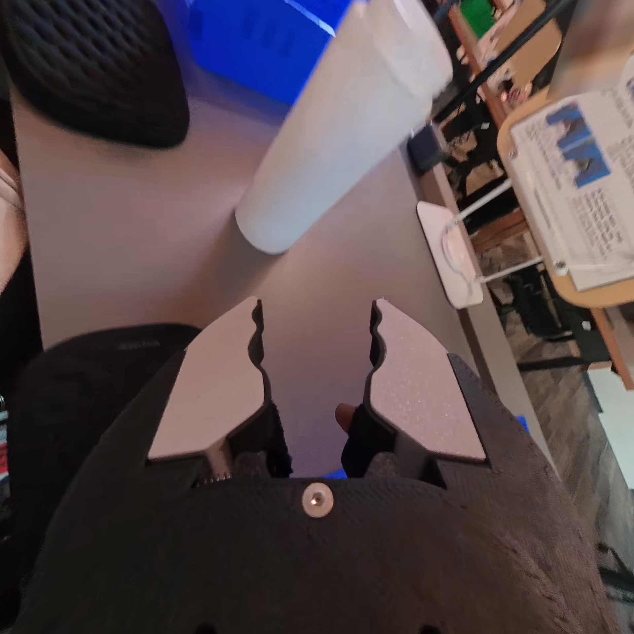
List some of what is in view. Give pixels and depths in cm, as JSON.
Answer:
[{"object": "white bottle", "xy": [329, 137], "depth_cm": 17.7}, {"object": "tabletop", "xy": [137, 212], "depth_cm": 22.6}]

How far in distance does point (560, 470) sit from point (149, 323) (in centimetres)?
332.0

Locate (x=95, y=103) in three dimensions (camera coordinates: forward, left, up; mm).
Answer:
(212, 177, 170)

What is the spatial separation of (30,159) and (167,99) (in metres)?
0.13

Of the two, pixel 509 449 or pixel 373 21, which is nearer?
pixel 509 449

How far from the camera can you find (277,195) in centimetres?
22.5

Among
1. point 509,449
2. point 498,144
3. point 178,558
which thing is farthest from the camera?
point 498,144

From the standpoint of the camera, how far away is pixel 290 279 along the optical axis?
0.30 metres

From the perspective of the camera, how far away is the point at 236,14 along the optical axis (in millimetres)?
267

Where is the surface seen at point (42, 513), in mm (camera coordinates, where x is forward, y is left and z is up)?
(139, 144, -103)

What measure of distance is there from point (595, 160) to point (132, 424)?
0.60 meters

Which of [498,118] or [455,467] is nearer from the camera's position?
[455,467]

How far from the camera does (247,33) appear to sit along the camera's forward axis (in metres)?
0.28

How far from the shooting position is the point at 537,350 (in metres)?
2.83

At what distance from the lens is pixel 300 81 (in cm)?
35.2

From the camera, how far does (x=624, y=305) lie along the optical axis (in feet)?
5.59

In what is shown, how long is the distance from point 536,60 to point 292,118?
2077mm

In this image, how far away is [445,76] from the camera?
149 millimetres
